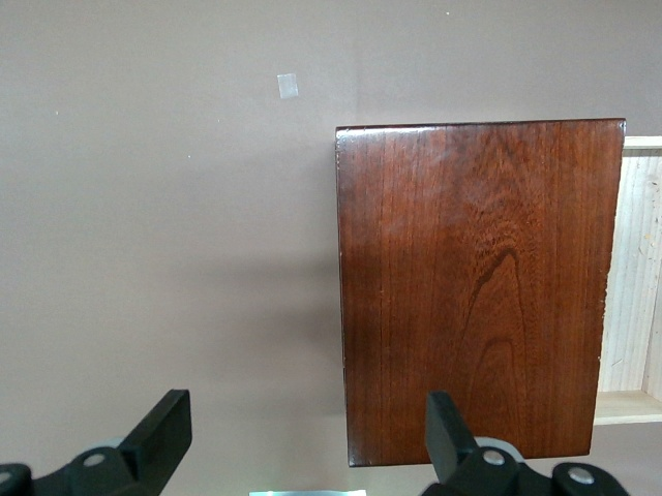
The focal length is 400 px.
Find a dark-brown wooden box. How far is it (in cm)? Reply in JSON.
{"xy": [477, 226], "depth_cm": 36.7}
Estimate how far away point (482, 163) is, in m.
0.36
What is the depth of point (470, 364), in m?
0.40
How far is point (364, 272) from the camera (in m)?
0.38
